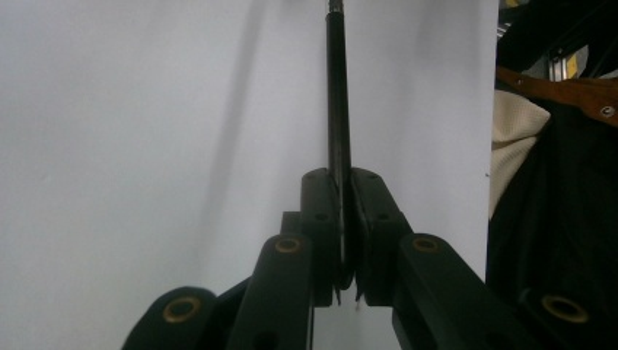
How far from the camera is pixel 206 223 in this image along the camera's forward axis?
0.15m

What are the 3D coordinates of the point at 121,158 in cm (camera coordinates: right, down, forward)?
(-8.7, -0.8, 14.6)

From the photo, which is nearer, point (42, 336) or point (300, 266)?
point (300, 266)

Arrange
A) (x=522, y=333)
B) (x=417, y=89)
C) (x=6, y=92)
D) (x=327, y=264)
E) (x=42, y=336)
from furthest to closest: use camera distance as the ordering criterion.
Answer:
(x=417, y=89) > (x=6, y=92) > (x=42, y=336) > (x=327, y=264) > (x=522, y=333)

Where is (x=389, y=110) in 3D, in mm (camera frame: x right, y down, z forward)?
(48, -39, 189)

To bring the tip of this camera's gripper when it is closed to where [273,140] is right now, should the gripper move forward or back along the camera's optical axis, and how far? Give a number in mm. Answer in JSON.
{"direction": "forward", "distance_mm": 53}

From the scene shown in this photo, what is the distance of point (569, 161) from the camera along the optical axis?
0.25 metres

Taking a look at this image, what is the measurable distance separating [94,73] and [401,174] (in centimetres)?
16.7

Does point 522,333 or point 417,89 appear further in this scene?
point 417,89

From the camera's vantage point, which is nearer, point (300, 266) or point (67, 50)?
point (300, 266)

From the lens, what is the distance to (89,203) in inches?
5.42

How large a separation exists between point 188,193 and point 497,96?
302 mm

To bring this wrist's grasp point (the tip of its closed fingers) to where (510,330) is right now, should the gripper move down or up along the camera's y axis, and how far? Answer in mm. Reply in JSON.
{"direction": "down", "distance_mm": 17}

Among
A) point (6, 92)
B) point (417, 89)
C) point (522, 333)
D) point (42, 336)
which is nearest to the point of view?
point (522, 333)

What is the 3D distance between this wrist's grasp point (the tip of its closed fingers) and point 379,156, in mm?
74

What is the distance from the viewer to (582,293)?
0.22 metres

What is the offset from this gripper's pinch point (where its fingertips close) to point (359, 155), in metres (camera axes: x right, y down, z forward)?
(0.018, -0.018, 0.063)

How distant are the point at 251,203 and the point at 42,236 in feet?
0.28

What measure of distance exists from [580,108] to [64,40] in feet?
1.33

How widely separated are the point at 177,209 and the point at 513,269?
0.24 meters

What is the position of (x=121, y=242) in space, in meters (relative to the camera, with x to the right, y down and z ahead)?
(-0.082, 0.029, 0.137)

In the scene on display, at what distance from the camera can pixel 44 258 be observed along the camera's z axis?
0.421ft

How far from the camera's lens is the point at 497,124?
292 millimetres

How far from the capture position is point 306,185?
0.10 metres

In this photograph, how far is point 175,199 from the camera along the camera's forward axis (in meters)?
0.15

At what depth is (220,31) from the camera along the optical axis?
0.18 m

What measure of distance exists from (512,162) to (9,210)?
1.132 ft
